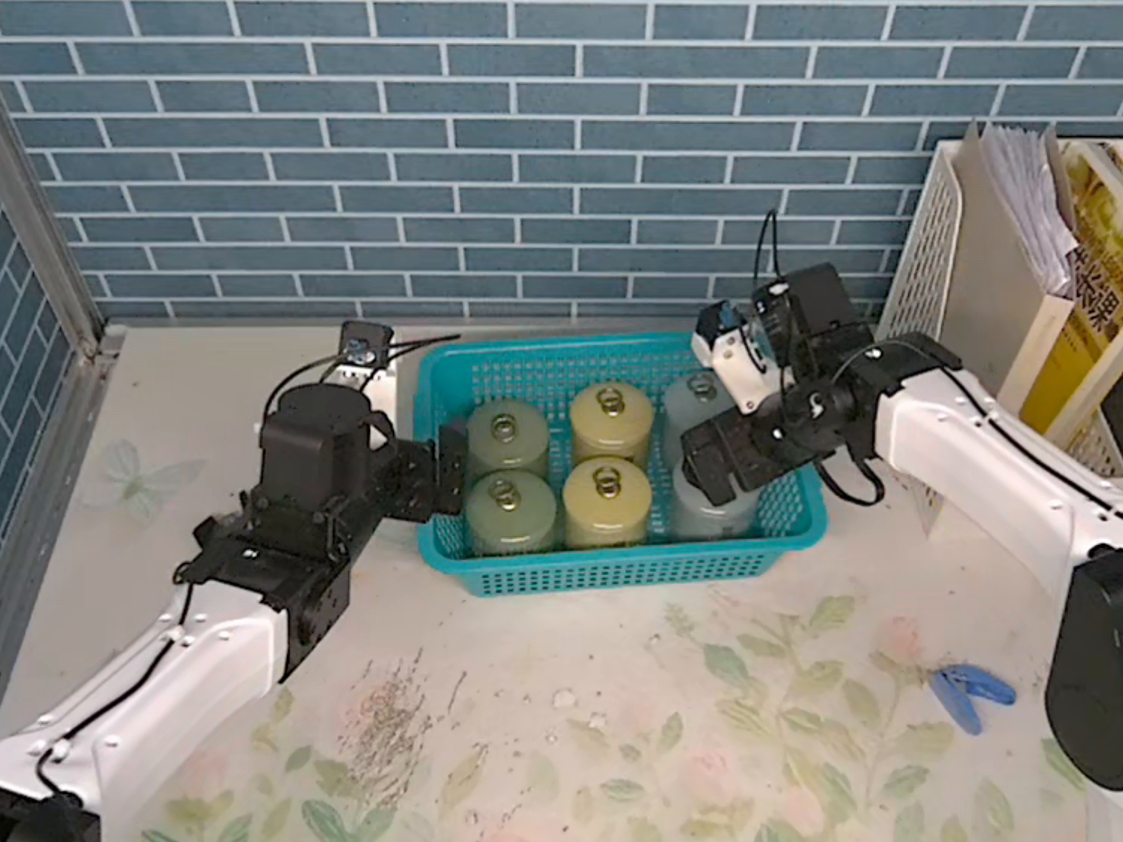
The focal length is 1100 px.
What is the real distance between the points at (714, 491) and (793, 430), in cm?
9.9
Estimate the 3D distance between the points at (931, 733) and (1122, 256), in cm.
44.4
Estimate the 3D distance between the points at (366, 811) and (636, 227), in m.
0.637
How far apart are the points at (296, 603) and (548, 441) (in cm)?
43.6
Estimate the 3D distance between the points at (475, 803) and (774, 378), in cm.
41.9
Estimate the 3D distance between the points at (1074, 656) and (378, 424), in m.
0.413
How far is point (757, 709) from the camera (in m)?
0.946
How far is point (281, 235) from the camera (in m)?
1.187
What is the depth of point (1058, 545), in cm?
56.6
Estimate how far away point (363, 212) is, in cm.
116.2
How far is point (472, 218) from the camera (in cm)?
116.1
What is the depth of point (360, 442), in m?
0.681
